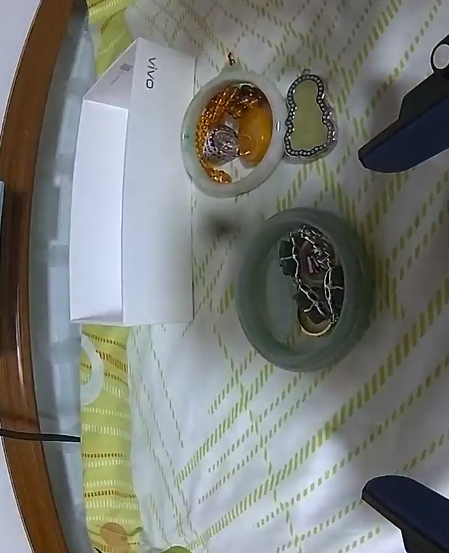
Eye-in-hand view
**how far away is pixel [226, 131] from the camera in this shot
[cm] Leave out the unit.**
19

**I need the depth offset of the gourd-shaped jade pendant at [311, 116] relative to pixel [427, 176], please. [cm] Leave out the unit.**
4

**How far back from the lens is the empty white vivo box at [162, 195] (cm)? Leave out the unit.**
21

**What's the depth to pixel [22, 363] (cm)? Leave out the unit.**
30

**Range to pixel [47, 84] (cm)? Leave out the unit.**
32

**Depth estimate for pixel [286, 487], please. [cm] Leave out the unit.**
16

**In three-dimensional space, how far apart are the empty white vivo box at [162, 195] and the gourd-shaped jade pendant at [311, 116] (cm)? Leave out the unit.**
9

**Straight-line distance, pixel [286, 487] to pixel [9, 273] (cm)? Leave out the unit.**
28

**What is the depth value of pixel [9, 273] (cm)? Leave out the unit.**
29

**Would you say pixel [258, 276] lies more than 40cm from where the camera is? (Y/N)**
N.

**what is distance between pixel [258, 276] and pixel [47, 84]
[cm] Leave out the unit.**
31

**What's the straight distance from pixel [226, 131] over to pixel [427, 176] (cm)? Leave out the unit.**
11

